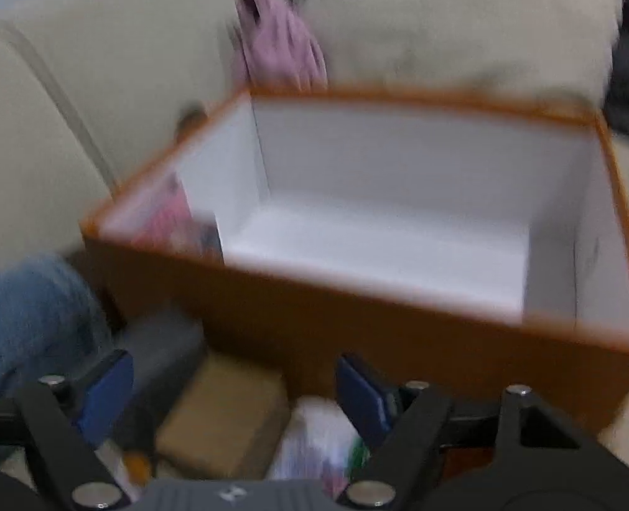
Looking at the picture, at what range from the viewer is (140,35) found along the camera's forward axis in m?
0.475

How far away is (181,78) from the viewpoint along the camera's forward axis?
0.512 metres

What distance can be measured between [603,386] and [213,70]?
1.789 feet

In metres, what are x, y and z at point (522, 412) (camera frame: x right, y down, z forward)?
(0.043, 0.031, 0.083)

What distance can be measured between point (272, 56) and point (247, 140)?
184mm

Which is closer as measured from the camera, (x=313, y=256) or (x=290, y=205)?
(x=313, y=256)

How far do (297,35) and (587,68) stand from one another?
0.348 metres

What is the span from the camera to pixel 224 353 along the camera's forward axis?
0.248 meters

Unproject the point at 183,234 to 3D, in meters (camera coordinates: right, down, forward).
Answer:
(-0.076, -0.012, 0.266)

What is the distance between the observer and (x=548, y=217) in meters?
0.342

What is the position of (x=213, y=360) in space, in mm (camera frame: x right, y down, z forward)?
(-50, 53, 229)

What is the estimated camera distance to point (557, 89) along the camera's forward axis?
0.429 metres

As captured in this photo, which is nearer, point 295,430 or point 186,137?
point 295,430

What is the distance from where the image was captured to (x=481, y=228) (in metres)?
0.370

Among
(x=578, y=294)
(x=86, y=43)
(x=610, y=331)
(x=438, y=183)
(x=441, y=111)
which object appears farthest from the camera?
(x=86, y=43)

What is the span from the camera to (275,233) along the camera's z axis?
1.302 feet

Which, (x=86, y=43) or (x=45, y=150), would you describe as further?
(x=86, y=43)

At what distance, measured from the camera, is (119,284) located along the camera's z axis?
0.252 m

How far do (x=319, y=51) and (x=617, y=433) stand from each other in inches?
19.92

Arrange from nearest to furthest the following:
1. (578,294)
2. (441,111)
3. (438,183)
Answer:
(578,294), (441,111), (438,183)

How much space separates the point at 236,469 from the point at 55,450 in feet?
0.455

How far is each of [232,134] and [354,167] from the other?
105 millimetres

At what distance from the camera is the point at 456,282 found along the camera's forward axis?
32.9cm
